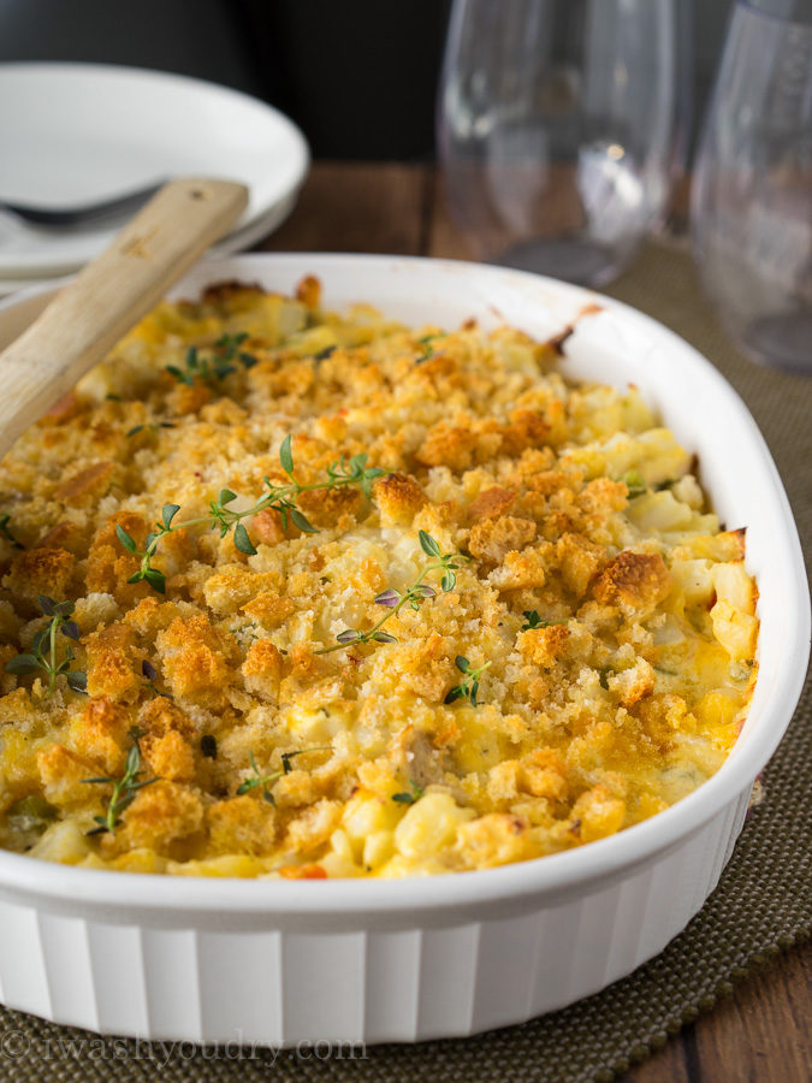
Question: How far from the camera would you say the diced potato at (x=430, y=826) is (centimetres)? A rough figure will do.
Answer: around 44 cm

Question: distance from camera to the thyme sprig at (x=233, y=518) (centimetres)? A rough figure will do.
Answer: around 53 cm

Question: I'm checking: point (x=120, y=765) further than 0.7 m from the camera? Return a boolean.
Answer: false

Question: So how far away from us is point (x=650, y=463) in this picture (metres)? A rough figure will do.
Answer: around 0.58 m

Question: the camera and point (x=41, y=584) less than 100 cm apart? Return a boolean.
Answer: true

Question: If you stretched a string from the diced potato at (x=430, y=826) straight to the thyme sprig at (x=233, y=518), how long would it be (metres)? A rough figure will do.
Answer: around 0.13 m

